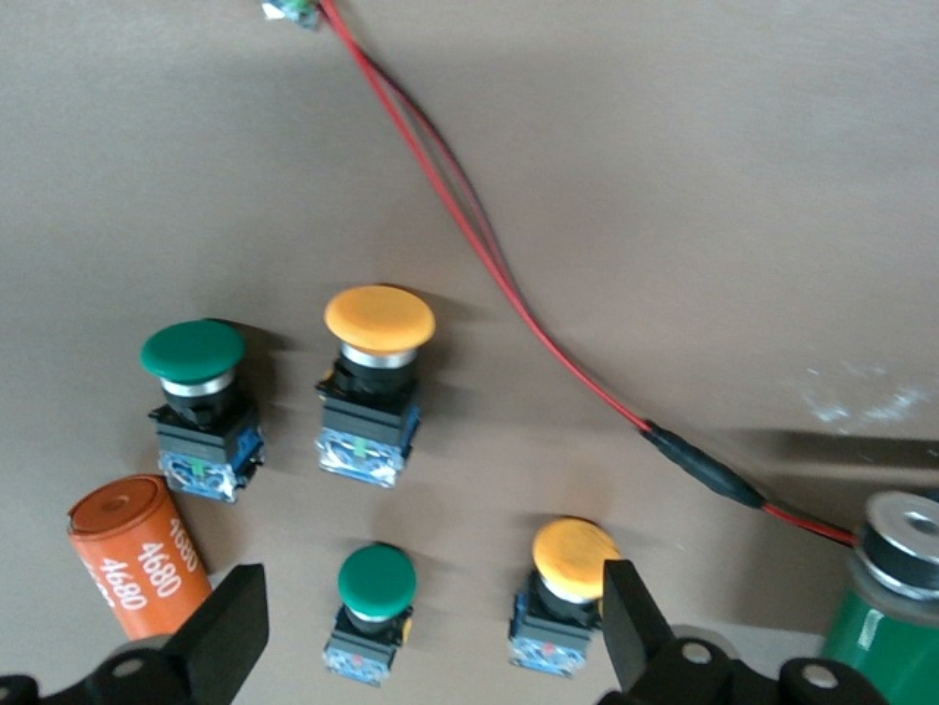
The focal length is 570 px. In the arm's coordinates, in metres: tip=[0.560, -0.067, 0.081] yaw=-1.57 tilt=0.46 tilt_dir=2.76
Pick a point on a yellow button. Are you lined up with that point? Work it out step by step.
Yellow button: pixel (376, 319)
Where the gripper would land: (487, 401)
Gap right in the image ≈ -0.037 m
Gap up in the image ≈ 0.046 m
Image right, in the arm's axes = (cos(yaw), sin(yaw)) = (cos(-1.57), sin(-1.57)) = (0.001, -1.000)
Image up, in the arm's axes = (-sin(yaw), cos(yaw)) = (1.000, 0.001)
Move = gap right × image right + gap up × image up = -0.037 × (0.001, -1.000) + 0.046 × (1.000, 0.001) = (0.046, 0.037) m
Target = tip + move = (0.560, -0.067) + (0.046, 0.037) = (0.606, -0.030) m
Distance to move = √(0.046² + 0.037²) = 0.059 m
Lined up (within 0.02 m)? 0.059 ≥ 0.02, so no
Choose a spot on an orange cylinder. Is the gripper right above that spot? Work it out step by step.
Orange cylinder: pixel (128, 536)
Where the gripper would land: (487, 401)
Gap right in the image ≈ -0.172 m
Gap up in the image ≈ -0.073 m
Image right, in the arm's axes = (cos(yaw), sin(yaw)) = (cos(-1.57), sin(-1.57)) = (0.001, -1.000)
Image up, in the arm's axes = (-sin(yaw), cos(yaw)) = (1.000, 0.001)
Move = gap right × image right + gap up × image up = -0.172 × (0.001, -1.000) + (-0.073) × (1.000, 0.001) = (-0.073, 0.172) m
Target = tip + move = (0.560, -0.067) + (-0.073, 0.172) = (0.487, 0.105) m
Distance to move = √((-0.073)² + 0.172²) = 0.187 m
Lined up (within 0.02 m)? 0.187 ≥ 0.02, so no
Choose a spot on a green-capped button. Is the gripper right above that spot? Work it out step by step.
Green-capped button: pixel (194, 351)
Where the gripper would land: (487, 401)
Gap right in the image ≈ -0.116 m
Gap up in the image ≈ 0.027 m
Image right, in the arm's axes = (cos(yaw), sin(yaw)) = (cos(-1.57), sin(-1.57)) = (0.001, -1.000)
Image up, in the arm's axes = (-sin(yaw), cos(yaw)) = (1.000, 0.001)
Move = gap right × image right + gap up × image up = -0.116 × (0.001, -1.000) + 0.027 × (1.000, 0.001) = (0.027, 0.116) m
Target = tip + move = (0.560, -0.067) + (0.027, 0.116) = (0.587, 0.049) m
Distance to move = √(0.027² + 0.116²) = 0.119 m
Lined up (within 0.02 m)? 0.119 ≥ 0.02, so no
